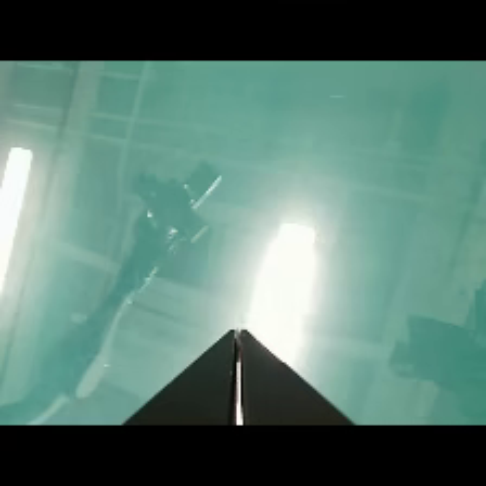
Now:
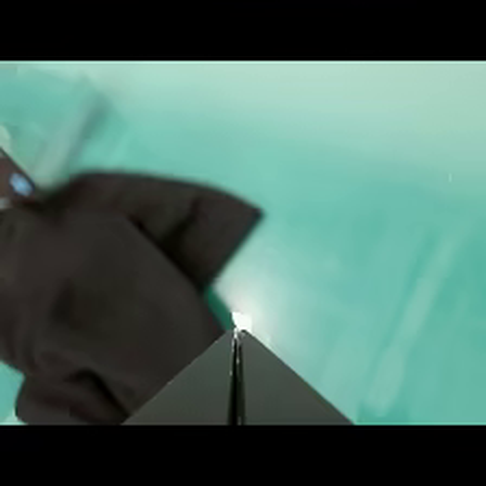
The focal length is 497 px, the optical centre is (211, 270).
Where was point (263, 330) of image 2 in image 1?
[262, 234]
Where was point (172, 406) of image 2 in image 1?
on the gripper
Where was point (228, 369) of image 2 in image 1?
on the gripper
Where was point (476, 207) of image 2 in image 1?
out of view
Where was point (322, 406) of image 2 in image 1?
on the gripper
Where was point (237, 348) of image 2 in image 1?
on the gripper
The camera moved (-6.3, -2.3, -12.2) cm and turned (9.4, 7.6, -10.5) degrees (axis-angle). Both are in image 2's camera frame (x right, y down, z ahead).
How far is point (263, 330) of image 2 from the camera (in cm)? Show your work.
Match in image 1: (262, 234)
Lens distortion: small
With the camera's turn undone = (262, 234) rotated by (-9.4, -7.6, 10.5) degrees = (194, 319)
Shift in x = 194 - 263 = -69 px
Pixels from centre = 194 - 211 = -17 px
Depth = (focal length × move right - pixels from centre × move ahead) / shift = (497 × (-6.3) - (-17) × (-12.2)) / (-69) = (-3131.1 - 207.4) / (-69) = -3338.5 / (-69) = 48.4 cm
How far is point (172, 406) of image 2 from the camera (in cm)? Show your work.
Match in image 1: it moves with the camera, so can't triangulate
Depth ≈ 11.2 cm
